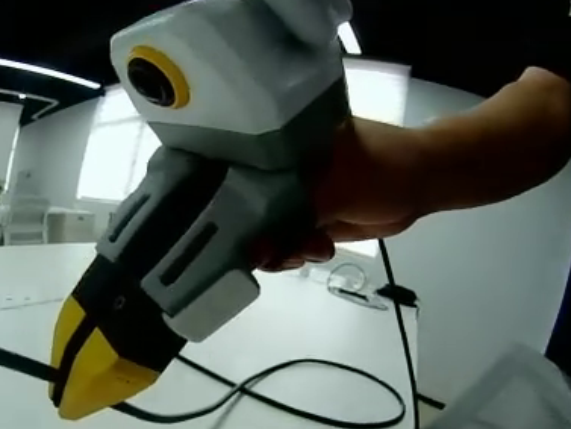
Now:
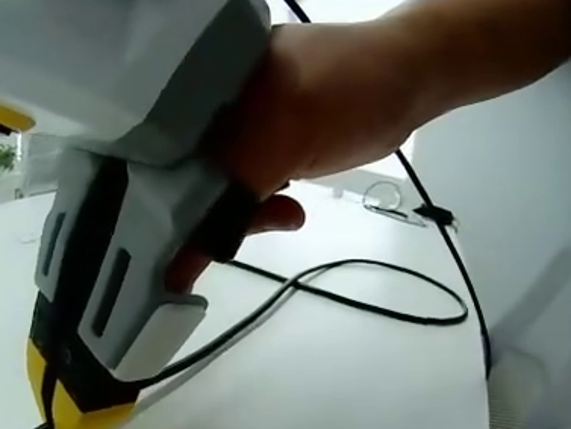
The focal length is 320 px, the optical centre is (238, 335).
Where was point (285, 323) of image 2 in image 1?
[233, 424]
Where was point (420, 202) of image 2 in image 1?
[384, 282]
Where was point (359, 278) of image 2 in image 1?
[304, 383]
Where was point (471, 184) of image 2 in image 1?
[437, 264]
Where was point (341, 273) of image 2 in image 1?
[289, 377]
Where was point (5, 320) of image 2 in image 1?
out of view
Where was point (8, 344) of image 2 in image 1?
out of view
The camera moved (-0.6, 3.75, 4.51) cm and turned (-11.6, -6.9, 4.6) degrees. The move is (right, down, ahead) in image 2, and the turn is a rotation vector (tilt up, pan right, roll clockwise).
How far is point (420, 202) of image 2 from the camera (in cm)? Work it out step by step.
Same point in image 1: (384, 282)
Lens distortion: too large to triangulate
Estimated depth: about 189.8 cm
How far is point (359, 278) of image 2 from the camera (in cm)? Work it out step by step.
Same point in image 1: (304, 383)
Lens distortion: too large to triangulate
Estimated depth: about 37.7 cm
